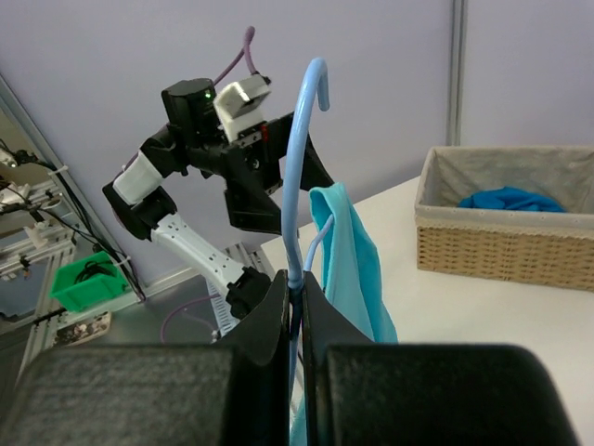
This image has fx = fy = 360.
Let me know the depth of the point at column 90, row 321. In cm, please.
91
Estimate how far from the lens the point at column 7, row 267 is. In cm, please.
119
Distance from camera: which is greater, the point at column 360, row 19 or the point at column 511, row 256?
point at column 360, row 19
So how far away from us is the point at column 407, row 246 in this picture? In cm, please.
89
The point at column 7, row 267 from the point at column 495, row 420, distance? In cm, please.
153
how about the point at column 126, row 305, is it farther than 200cm from the camera
Return a boolean.
false
How far into the scene is the point at column 495, row 420, counting from the camera? In cm, please.
3
